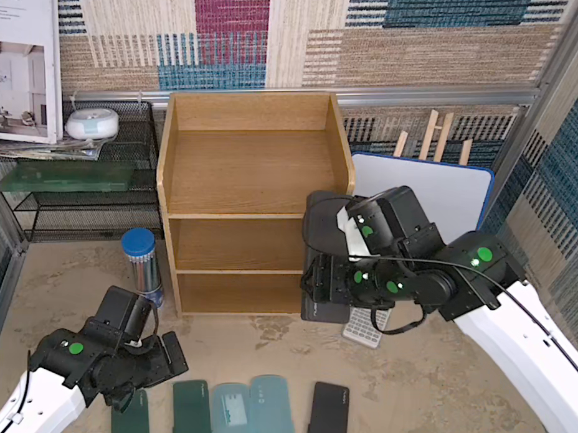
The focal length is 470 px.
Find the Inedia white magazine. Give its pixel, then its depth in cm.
(6, 46), 79.5 cm
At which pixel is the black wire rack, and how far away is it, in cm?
(119, 192), 95.9 cm
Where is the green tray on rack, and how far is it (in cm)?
(27, 176), 100.8 cm
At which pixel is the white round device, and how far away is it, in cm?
(82, 124), 87.3 cm
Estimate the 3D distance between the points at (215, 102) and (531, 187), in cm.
70.5
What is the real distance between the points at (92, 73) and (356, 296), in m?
0.687
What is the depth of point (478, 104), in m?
1.005
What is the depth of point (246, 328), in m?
1.056
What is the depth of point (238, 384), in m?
0.960
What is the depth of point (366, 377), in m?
0.977
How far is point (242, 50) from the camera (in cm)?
90.2
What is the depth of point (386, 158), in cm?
100.8
